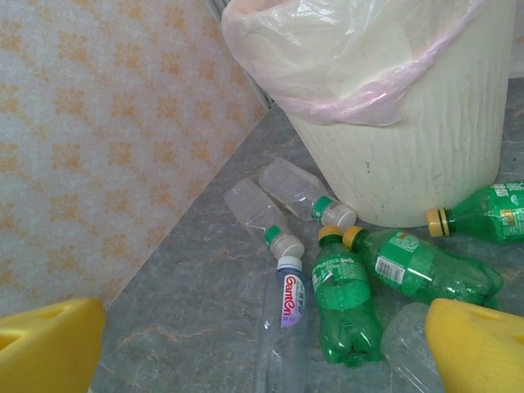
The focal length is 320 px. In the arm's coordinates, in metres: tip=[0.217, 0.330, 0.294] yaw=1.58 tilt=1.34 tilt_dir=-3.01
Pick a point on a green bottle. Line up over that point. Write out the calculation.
Green bottle: pixel (350, 327)
Where the gripper would land: below the image
Error right in the image ~ -0.027 m
Error up in the image ~ 0.097 m
Image right, in the arm's axes = (cos(yaw), sin(yaw)) = (cos(1.58), sin(1.58)) = (-0.009, 1.000)
Image up, in the arm's axes = (-sin(yaw), cos(yaw)) = (-1.000, -0.009)
Move = error right * image right + error up * image up = -0.027 * (-0.009, 1.000) + 0.097 * (-1.000, -0.009) = (-0.097, -0.028) m
New position = tip + move = (0.217, 0.330) + (-0.097, -0.028) = (0.120, 0.302) m
Distance to move = sqrt((-0.097)**2 + (-0.028)**2) = 0.101 m
Already lined up (within 0.02 m)? 0.101 >= 0.02, so no
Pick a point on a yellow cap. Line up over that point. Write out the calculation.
Yellow cap: pixel (437, 221)
Where the gripper would land: below the image
Error right in the image ~ 0.088 m
Error up in the image ~ 0.194 m
Image right, in the arm's axes = (cos(yaw), sin(yaw)) = (cos(1.58), sin(1.58)) = (-0.009, 1.000)
Image up, in the arm's axes = (-sin(yaw), cos(yaw)) = (-1.000, -0.009)
Move = error right * image right + error up * image up = 0.088 * (-0.009, 1.000) + 0.194 * (-1.000, -0.009) = (-0.195, 0.086) m
New position = tip + move = (0.217, 0.330) + (-0.195, 0.086) = (0.022, 0.416) m
Distance to move = sqrt((-0.195)**2 + 0.086**2) = 0.213 m
Already lined up (within 0.02 m)? 0.213 >= 0.02, so no
